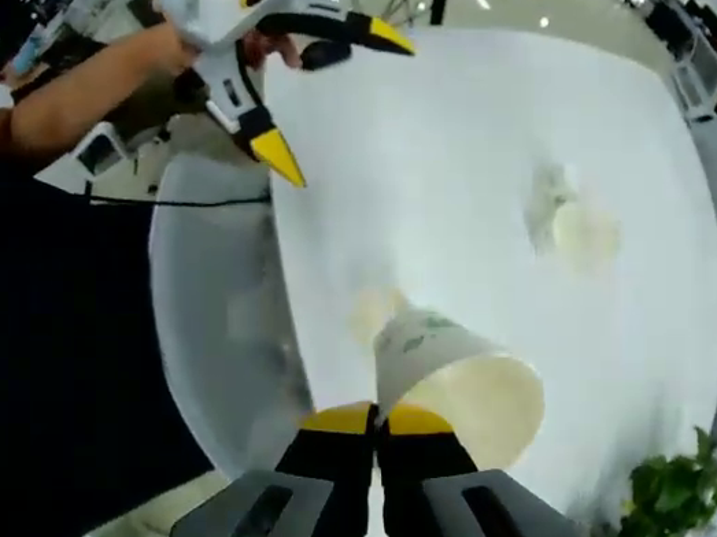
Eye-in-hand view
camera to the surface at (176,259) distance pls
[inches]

The surface at (176,259) sits about 11.7 in away.

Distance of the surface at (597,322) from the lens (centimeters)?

Approximately 36.6 cm.

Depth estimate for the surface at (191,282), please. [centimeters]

Somewhere near 31.2 cm.

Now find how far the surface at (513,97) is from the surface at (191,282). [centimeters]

It's about 59.0 cm.

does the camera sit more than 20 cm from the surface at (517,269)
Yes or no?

yes

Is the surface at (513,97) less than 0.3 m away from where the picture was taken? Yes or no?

no

